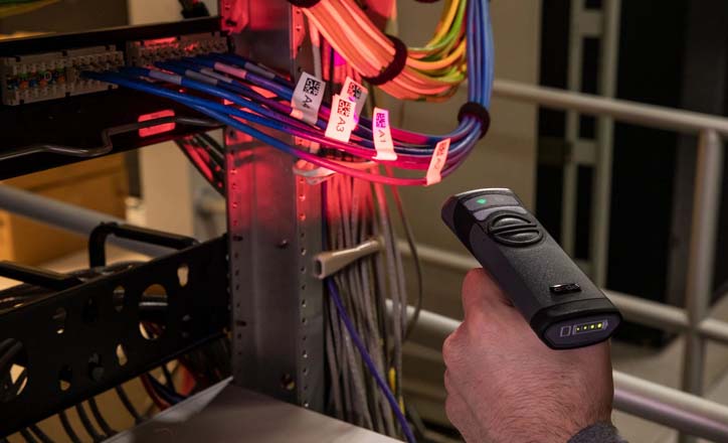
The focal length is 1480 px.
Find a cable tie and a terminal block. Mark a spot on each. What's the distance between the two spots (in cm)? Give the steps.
Cable tie: pixel (392, 64), depth: about 138.1 cm
Terminal block: pixel (174, 47), depth: about 137.7 cm
Difference across the image: about 20.4 cm
Depth difference = 138.1 - 137.7 = 0.4 cm
Distance = sqrt(difference across the image^2 + depth difference^2) = sqrt(20.4^2 + 0.4^2) = 20.4 cm
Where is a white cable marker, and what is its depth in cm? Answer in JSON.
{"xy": [382, 135], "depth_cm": 135.9}
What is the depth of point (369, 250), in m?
1.509
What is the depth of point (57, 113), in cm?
128.9
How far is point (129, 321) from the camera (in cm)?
140.3
